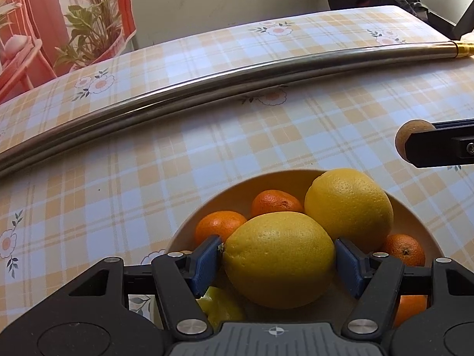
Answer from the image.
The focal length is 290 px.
### Could the gripper sweep through the whole right half of the photo and hit the part of the bowl at pixel (333,308)?
Yes.

### With 12 o'clock as straight ahead, which is closer to the direction of the bowl at pixel (333,308) for a viewer in front of the camera looking back at it: 3 o'clock or 9 o'clock?
9 o'clock.

